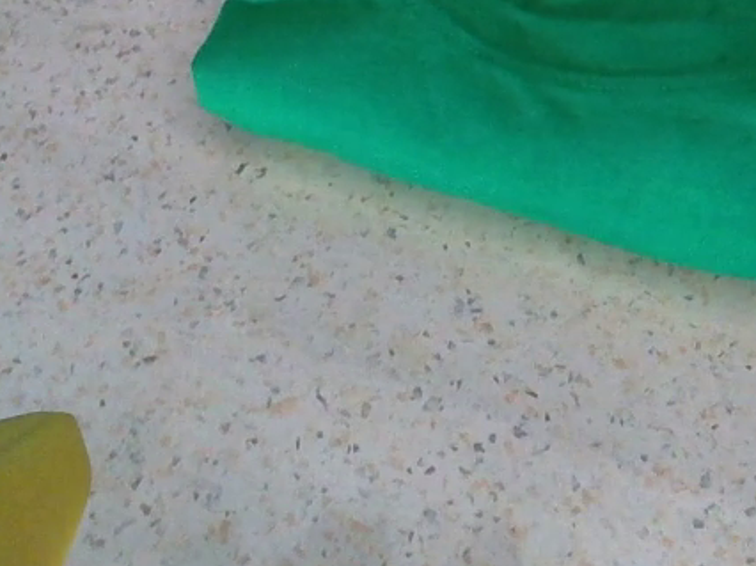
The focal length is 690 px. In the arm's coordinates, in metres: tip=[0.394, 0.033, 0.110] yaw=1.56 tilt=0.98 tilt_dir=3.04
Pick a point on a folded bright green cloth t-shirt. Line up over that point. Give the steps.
Folded bright green cloth t-shirt: pixel (559, 82)
Spot straight below the gripper: (376, 517)
Gap right in the picture ≈ 0.043 m
Gap up in the picture ≈ 0.106 m
Picture right, in the arm's axes = (cos(yaw), sin(yaw)) = (cos(1.56), sin(1.56)) = (0.011, 1.000)
Picture up, in the arm's axes = (-sin(yaw), cos(yaw)) = (-1.000, 0.011)
Move = gap right · picture right + gap up · picture up = 0.043 · (0.011, 1.000) + 0.106 · (-1.000, 0.011) = (-0.106, 0.044) m
Target = tip + move = (0.394, 0.033) + (-0.106, 0.044) = (0.288, 0.077) m
Distance to move = √((-0.106)² + 0.044²) = 0.115 m
Lined up to begin with (within 0.02 m)? 0.115 ≥ 0.02, so no
